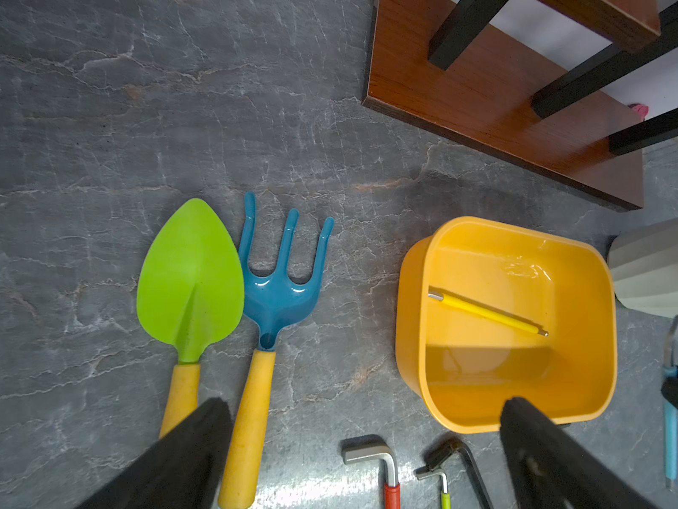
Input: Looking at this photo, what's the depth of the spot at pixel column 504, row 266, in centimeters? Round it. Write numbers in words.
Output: thirty-two centimetres
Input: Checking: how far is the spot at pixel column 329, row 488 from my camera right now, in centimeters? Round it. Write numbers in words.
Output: twenty-five centimetres
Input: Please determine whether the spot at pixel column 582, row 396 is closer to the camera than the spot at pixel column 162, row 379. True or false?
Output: false
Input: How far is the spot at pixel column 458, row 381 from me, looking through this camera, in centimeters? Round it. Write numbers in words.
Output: twenty-nine centimetres
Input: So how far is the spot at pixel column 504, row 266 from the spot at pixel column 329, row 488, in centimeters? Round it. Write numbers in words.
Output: twenty-seven centimetres
